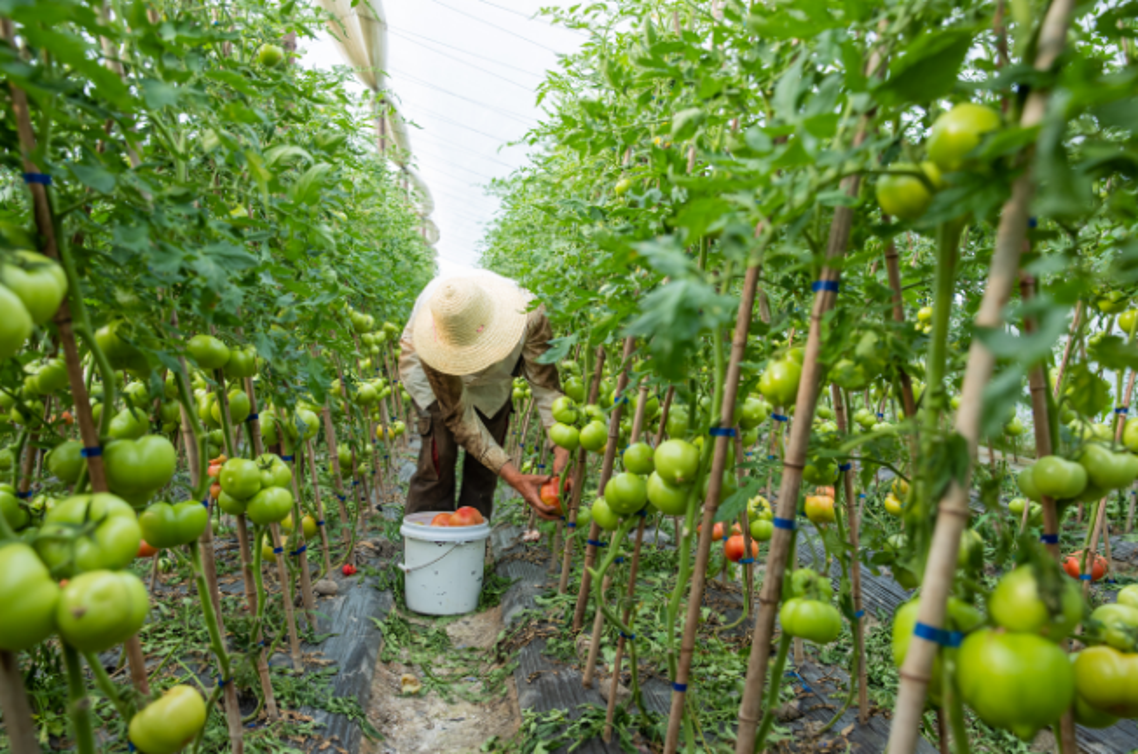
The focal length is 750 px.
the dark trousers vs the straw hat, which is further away dark trousers
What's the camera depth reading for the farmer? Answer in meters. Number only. 2.75
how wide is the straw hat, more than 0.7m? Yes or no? no
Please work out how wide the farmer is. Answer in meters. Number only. 0.53
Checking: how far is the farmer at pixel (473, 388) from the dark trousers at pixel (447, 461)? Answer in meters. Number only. 0.34
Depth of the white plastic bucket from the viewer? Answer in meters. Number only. 2.44
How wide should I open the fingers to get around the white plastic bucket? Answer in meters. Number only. 0.27
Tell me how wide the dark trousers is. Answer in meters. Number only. 0.42
